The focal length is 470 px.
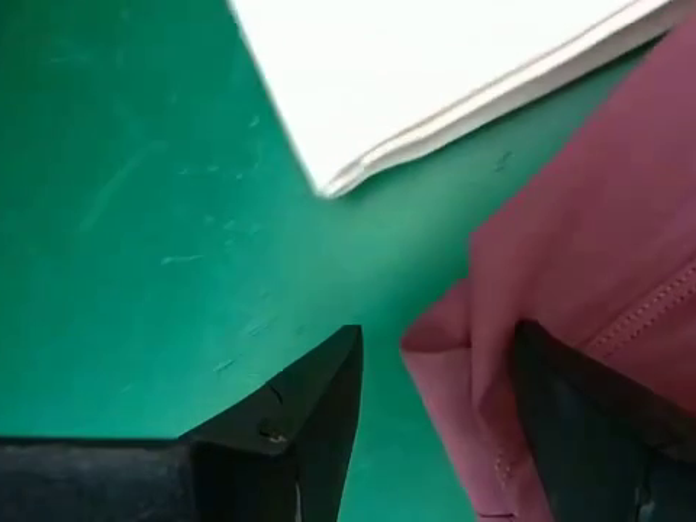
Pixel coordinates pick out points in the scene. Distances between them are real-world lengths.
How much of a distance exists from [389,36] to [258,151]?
0.041m

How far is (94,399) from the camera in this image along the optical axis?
0.139m

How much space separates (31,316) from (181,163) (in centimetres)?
6.8

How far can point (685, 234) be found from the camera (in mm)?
94

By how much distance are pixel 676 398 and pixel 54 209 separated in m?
0.165

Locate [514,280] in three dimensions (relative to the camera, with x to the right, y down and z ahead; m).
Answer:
(0.037, 0.004, 0.102)

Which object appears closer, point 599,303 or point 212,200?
point 599,303

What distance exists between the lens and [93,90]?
131mm

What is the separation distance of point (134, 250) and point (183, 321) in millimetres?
24

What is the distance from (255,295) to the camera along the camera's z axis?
122 millimetres

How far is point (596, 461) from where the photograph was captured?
66mm

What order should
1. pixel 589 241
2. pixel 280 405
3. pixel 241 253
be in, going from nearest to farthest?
pixel 280 405 < pixel 589 241 < pixel 241 253

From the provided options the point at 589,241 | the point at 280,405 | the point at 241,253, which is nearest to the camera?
the point at 280,405

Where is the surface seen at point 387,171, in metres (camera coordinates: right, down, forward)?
(0.009, -0.021, 0.109)

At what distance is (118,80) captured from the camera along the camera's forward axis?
0.421 ft

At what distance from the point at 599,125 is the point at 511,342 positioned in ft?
0.165

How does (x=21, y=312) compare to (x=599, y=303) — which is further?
(x=21, y=312)

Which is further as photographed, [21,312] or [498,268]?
[21,312]

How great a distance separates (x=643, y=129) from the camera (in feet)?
0.306

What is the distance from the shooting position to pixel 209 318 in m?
0.126

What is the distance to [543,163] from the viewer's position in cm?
9.9

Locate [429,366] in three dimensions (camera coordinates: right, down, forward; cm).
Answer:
(1.9, 2.4, 10.7)

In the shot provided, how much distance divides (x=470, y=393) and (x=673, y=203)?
60 mm
